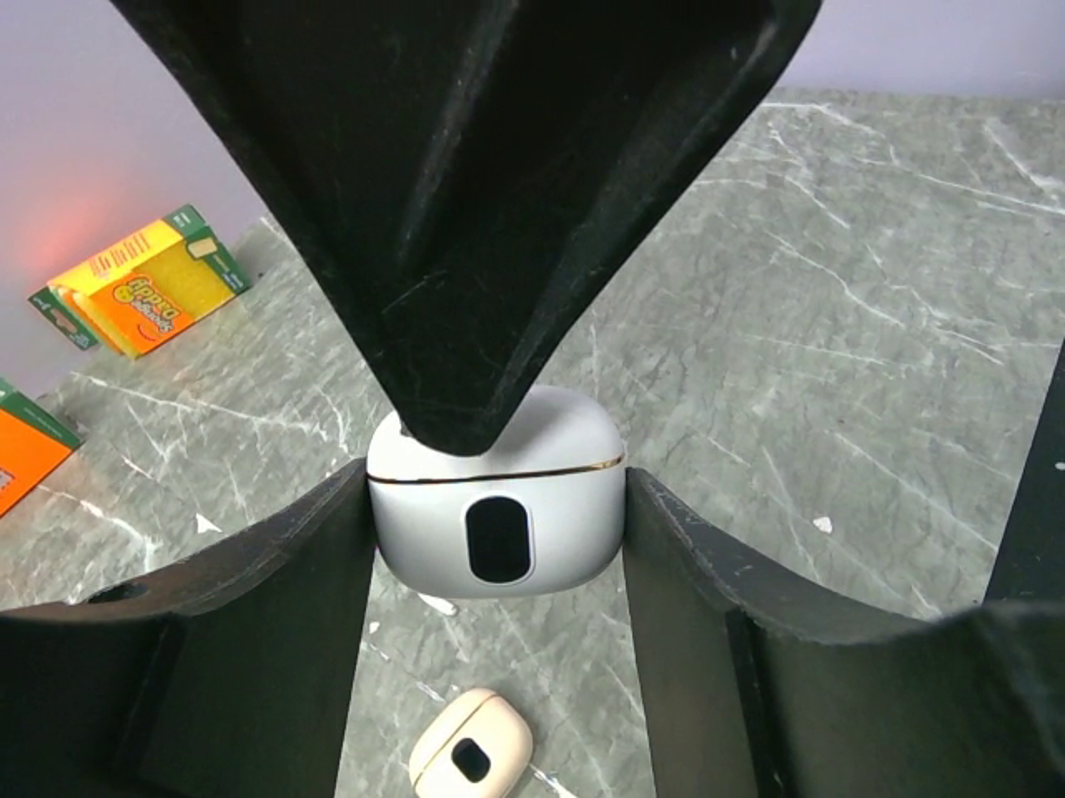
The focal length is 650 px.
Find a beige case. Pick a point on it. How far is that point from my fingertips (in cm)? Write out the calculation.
Where the fingertips would meet: pixel (504, 480), depth: about 14.9 cm
Beige case: pixel (478, 715), depth: about 29.0 cm
Ahead = object depth - fingertip depth = 29.0 - 14.9 = 14.1 cm
Right of the fingertips: about -1.7 cm
Down from the fingertips: about 12.2 cm
Distance = sqrt(ahead^2 + right^2 + down^2) = sqrt(14.1^2 + (-1.7)^2 + 12.2^2) = 18.7 cm
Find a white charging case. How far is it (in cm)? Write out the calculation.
Position in the image: (523, 519)
Opposite edges: (375, 515), (625, 476)
Apparent size = sqrt((625 - 375)^2 + (515 - 476)^2) = 253 px
Physical size: about 5.1 cm
Distance = focal length * physical size / apparent size = 650 * 5.1 / 253 = 13.1 cm
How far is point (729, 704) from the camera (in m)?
0.069
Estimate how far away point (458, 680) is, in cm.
32.6
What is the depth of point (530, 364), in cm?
9.5
